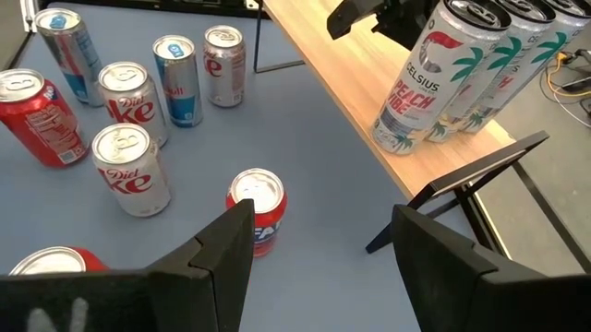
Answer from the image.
**Question:** Suppose a gust pushed the red can at (38, 116) rightward in the camera's view. Would that bring it nearer to the silver can at (224, 47) side to side?
**Answer:** yes

**Question:** If the blue-tabbed can at (173, 47) were shoved to the left across the picture, would it head toward the middle or the edge?
**Answer:** the edge

**Question:** If this photo were flipped vertically, would the red can at (38, 116) appear on the right or left side of the gripper?
**Answer:** left

